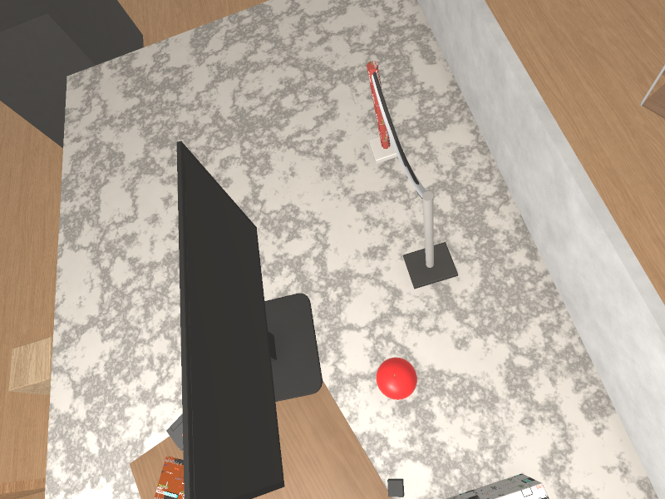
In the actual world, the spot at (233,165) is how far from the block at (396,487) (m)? 0.855
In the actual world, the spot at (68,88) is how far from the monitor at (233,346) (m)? 1.257
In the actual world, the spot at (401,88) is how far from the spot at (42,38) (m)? 1.857
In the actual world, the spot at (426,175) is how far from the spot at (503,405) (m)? 0.528
